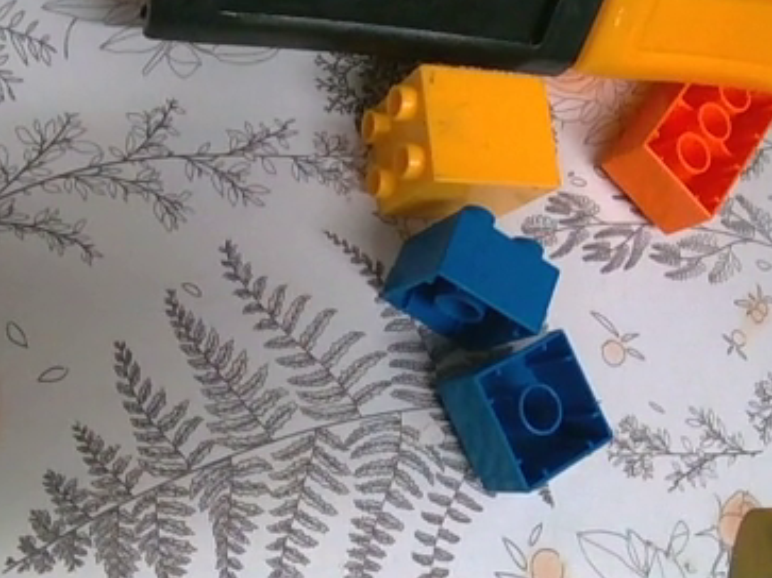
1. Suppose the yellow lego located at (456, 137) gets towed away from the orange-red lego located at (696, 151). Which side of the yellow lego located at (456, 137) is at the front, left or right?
Left.
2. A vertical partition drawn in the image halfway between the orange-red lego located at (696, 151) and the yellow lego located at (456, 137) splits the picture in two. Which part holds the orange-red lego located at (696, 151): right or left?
Right.
